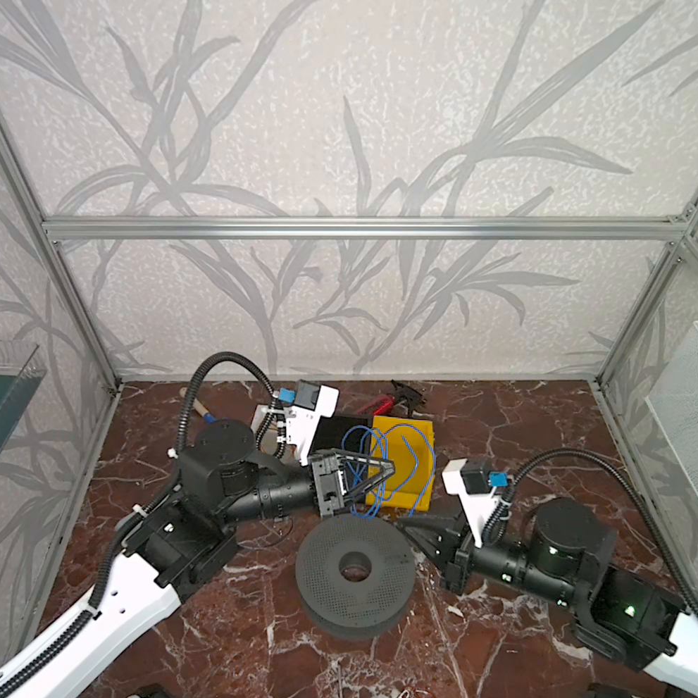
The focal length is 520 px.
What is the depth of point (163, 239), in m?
1.008
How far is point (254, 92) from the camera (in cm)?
81.4
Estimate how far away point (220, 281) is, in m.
1.075
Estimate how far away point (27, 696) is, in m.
0.405
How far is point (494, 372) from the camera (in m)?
1.281
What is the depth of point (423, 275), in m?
1.076
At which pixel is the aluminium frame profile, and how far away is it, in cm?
(56, 229), 95.7 cm
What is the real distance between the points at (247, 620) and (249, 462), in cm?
48.9
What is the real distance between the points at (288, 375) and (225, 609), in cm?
59.2
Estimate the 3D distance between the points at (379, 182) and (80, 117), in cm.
50.2
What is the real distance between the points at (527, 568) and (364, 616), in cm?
34.5
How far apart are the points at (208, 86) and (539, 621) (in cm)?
101.7
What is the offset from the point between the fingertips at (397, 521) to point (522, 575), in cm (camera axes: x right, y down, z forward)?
12.5, 4.3, -8.1
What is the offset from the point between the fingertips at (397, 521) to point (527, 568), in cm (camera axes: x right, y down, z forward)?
12.6, 3.2, -9.2
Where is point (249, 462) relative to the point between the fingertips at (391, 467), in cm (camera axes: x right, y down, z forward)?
-14.6, -1.3, -10.0
